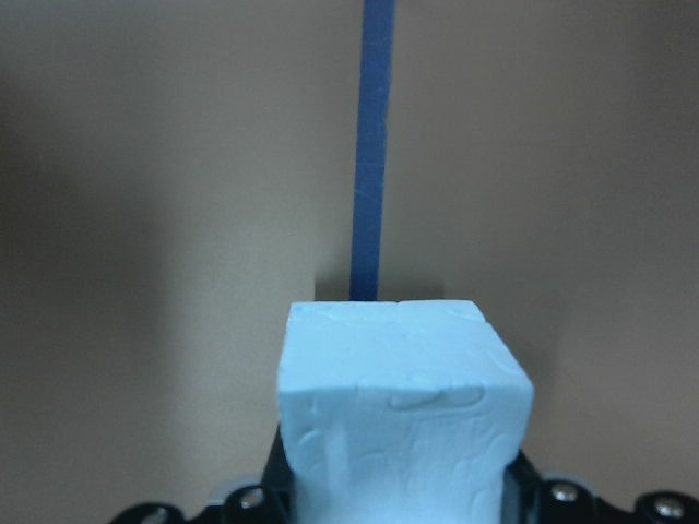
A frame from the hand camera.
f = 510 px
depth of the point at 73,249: 18.6 centimetres
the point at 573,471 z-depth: 19.0 centimetres
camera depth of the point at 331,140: 17.0 centimetres
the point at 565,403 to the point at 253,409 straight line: 11.6 centimetres
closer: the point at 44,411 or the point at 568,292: the point at 568,292
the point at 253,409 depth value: 19.5 centimetres
